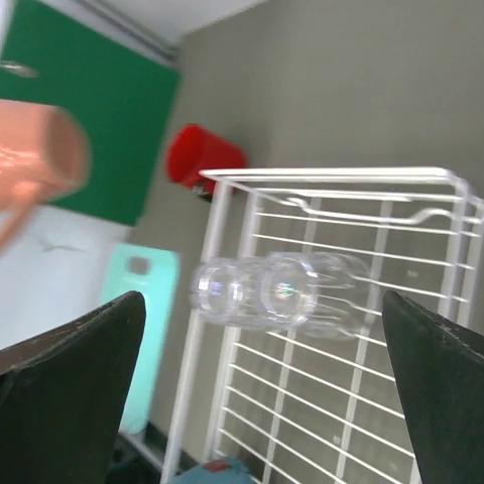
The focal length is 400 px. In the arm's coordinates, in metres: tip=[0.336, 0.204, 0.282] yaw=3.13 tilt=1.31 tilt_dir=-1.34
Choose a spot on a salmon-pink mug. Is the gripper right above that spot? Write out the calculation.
Salmon-pink mug: pixel (18, 153)
Where the gripper would land: (467, 348)
Error right in the picture: about -0.138 m
Error up in the picture: about 0.092 m
Picture right, in the arm's axes = (cos(yaw), sin(yaw)) = (cos(3.13), sin(3.13)) = (-1.000, 0.012)
Picture up, in the arm's axes = (-sin(yaw), cos(yaw)) = (-0.012, -1.000)
Move = error right * picture right + error up * picture up = -0.138 * (-1.000, 0.012) + 0.092 * (-0.012, -1.000) = (0.137, -0.094) m
Target = tip + move = (0.336, 0.204) + (0.137, -0.094) = (0.473, 0.110) m
Distance to move = sqrt(0.137^2 + (-0.094)^2) = 0.166 m
Lined up (within 0.02 m)? 0.166 >= 0.02, so no
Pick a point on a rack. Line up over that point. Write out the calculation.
Rack: pixel (310, 403)
Where the gripper would land: (467, 348)
Error right in the picture: about -0.170 m
Error up in the picture: about -0.049 m
Picture right, in the arm's axes = (cos(yaw), sin(yaw)) = (cos(3.13), sin(3.13)) = (-1.000, 0.012)
Picture up, in the arm's axes = (-sin(yaw), cos(yaw)) = (-0.012, -1.000)
Move = error right * picture right + error up * picture up = -0.170 * (-1.000, 0.012) + (-0.049) * (-0.012, -1.000) = (0.171, 0.047) m
Target = tip + move = (0.336, 0.204) + (0.171, 0.047) = (0.507, 0.251) m
Distance to move = sqrt(0.171^2 + 0.047^2) = 0.177 m
Lined up to begin with (within 0.02 m)? 0.177 >= 0.02, so no
